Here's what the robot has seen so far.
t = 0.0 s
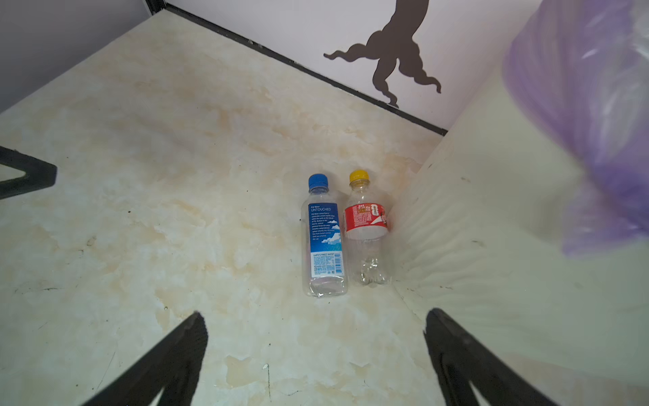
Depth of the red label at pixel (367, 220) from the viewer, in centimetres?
about 30 cm
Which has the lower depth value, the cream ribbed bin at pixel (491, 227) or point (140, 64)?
the cream ribbed bin at pixel (491, 227)
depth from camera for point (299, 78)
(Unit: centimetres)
about 49 cm
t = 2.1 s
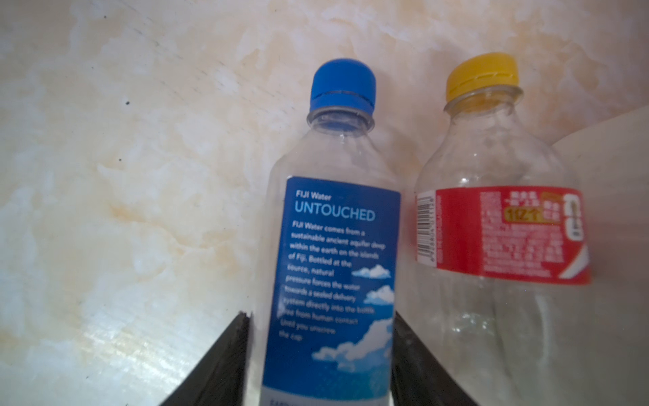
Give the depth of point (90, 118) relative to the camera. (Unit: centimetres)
about 12 cm
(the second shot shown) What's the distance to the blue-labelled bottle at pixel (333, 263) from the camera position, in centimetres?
about 7 cm
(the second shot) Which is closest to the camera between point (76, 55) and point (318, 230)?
point (318, 230)
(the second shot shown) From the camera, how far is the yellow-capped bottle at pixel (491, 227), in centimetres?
about 8 cm
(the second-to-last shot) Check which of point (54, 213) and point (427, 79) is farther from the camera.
point (427, 79)
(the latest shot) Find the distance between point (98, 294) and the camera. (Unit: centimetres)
about 11 cm
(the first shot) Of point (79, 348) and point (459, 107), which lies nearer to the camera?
point (79, 348)
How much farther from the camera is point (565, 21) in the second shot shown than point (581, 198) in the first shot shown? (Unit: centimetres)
7 cm
